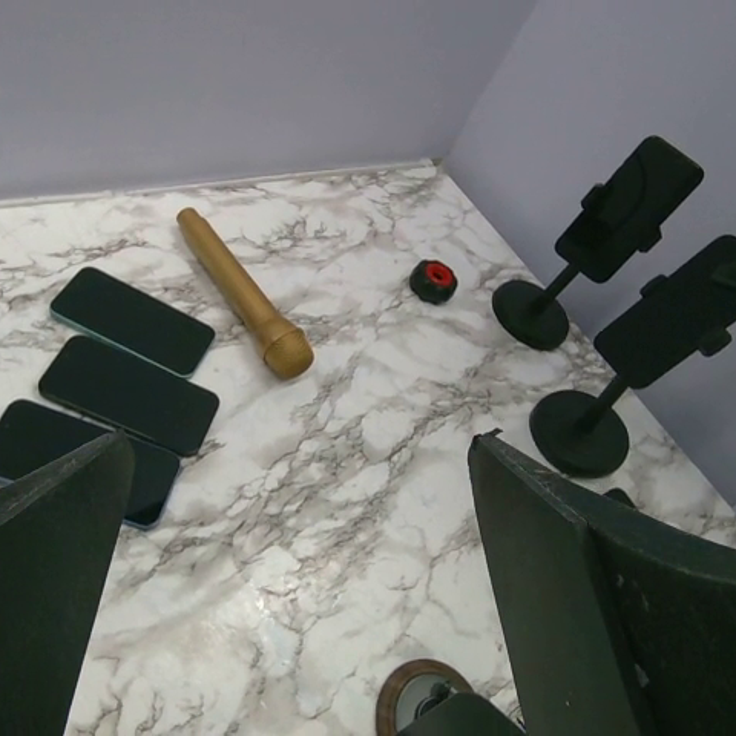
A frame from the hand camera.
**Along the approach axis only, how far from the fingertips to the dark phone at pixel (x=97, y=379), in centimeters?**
25.4

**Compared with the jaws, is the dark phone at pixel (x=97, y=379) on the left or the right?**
left

